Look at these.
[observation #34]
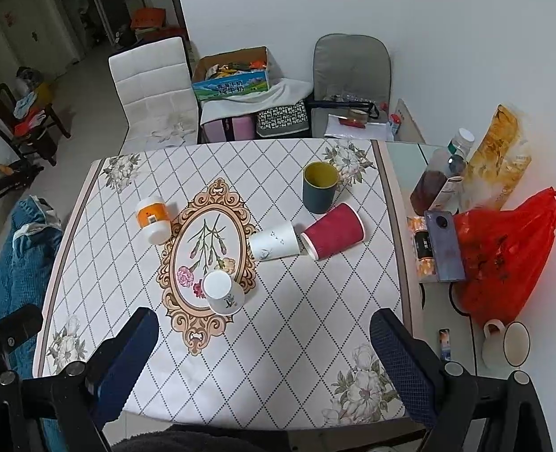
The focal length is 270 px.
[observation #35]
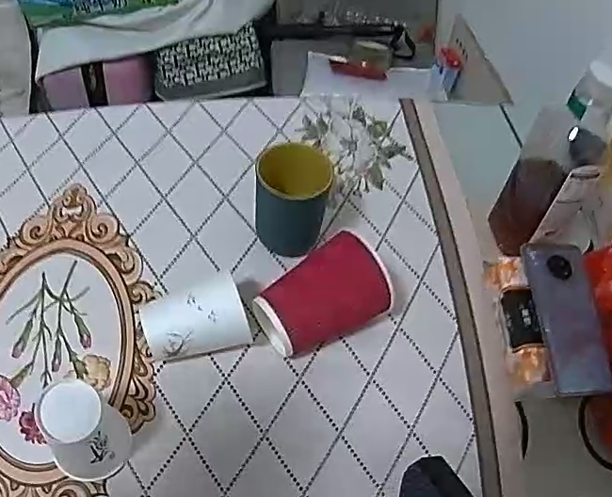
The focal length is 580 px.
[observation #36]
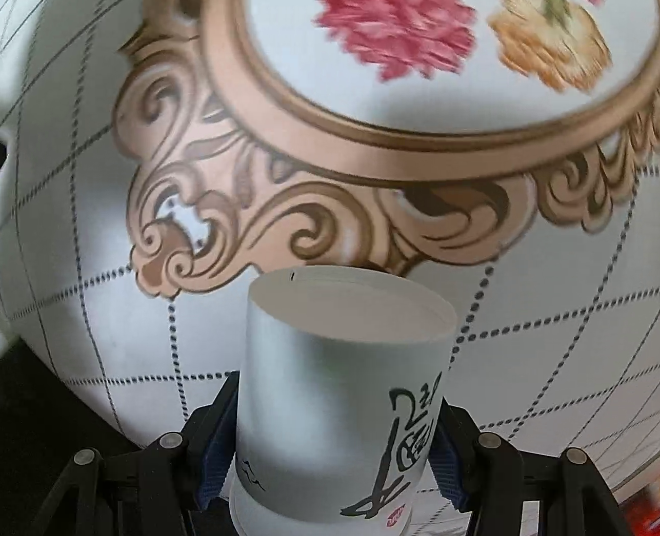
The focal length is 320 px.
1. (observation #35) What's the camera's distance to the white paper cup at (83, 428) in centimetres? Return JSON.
{"answer_cm": 38.6}
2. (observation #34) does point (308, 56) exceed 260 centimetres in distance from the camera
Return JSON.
{"answer": false}
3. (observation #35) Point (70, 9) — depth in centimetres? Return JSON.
{"answer_cm": 108.8}
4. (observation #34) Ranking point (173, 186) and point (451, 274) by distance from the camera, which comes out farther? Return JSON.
{"answer": "point (173, 186)"}
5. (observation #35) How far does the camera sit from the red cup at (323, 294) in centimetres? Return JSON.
{"answer_cm": 50.3}
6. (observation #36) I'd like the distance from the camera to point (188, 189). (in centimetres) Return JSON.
{"answer_cm": 10.5}
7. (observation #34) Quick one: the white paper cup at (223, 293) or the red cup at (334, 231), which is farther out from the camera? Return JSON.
{"answer": "red cup"}
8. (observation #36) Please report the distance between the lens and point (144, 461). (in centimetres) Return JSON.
{"answer_cm": 5.8}
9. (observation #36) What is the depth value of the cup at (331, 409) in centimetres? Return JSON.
{"answer_cm": 6.1}
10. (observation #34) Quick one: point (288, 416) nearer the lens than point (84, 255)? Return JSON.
{"answer": true}
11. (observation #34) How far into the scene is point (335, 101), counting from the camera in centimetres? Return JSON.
{"answer_cm": 124.5}
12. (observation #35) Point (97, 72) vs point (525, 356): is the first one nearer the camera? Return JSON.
{"answer": false}
